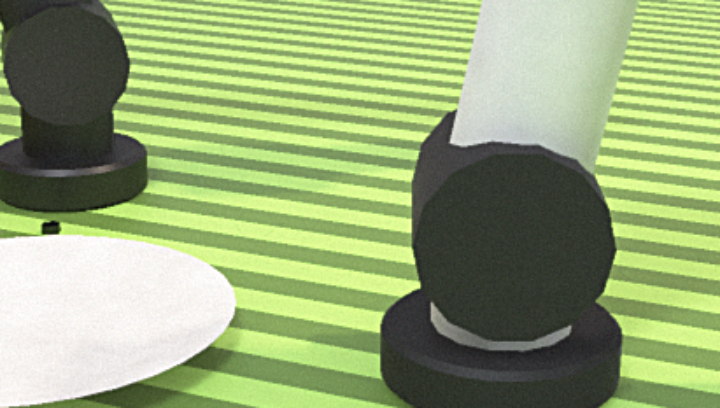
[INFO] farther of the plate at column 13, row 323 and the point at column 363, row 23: The point at column 363, row 23
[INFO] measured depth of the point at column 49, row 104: 1014 mm
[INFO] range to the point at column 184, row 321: 819 mm
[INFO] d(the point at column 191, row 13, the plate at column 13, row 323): 1031 mm
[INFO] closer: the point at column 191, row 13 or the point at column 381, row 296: The point at column 381, row 296
